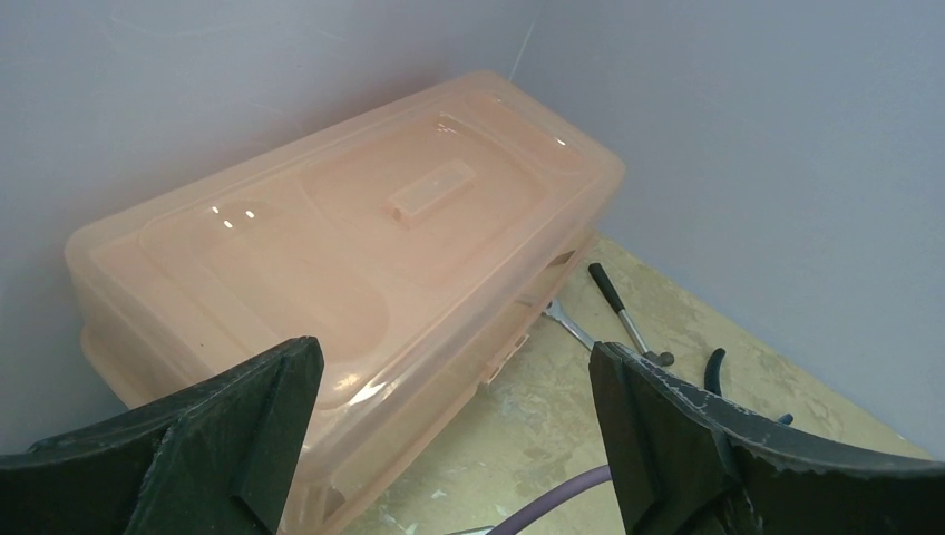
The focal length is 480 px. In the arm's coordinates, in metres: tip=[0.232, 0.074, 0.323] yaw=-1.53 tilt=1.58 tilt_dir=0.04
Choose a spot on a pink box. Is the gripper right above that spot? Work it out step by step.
Pink box: at (369, 246)
Spot straight below the gripper: (395, 468)
Offset right in the picture ≈ -0.032 m
Offset up in the picture ≈ 0.132 m
Picture right, in the arm's axes = (cos(yaw), sin(yaw)) = (cos(-1.53), sin(-1.53)) = (0.041, -0.999)
Picture up, in the arm's axes = (-sin(yaw), cos(yaw)) = (0.999, 0.041)
Move = offset right × picture right + offset up × picture up = -0.032 × (0.041, -0.999) + 0.132 × (0.999, 0.041) = (0.131, 0.037) m
Goal = tip + move = (0.232, 0.074) + (0.131, 0.037) = (0.363, 0.111) m
Distance to move = √(0.131² + 0.037²) = 0.136 m
Lined up (within 0.02 m)? 0.136 ≥ 0.02, so no
